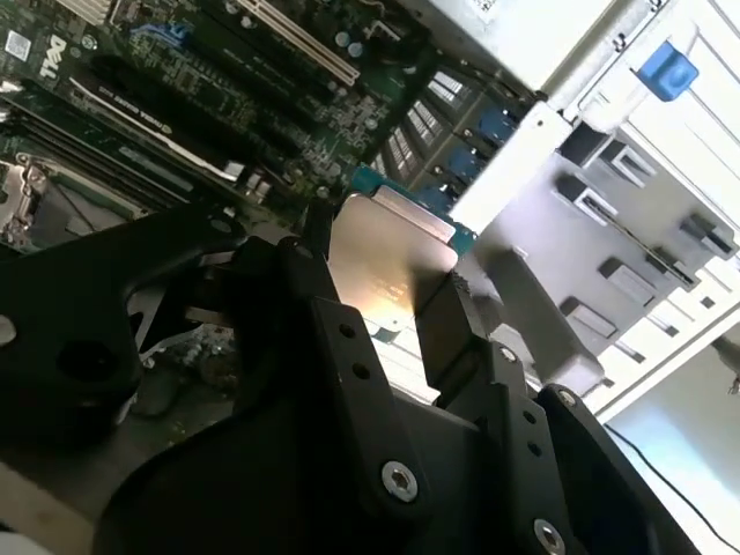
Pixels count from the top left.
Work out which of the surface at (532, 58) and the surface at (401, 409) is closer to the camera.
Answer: the surface at (401, 409)
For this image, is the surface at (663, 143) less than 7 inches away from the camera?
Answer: no
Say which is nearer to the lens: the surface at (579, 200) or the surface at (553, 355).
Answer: the surface at (553, 355)
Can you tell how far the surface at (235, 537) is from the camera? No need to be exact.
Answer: 2 inches
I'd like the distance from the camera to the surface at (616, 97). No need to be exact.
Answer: 7 inches
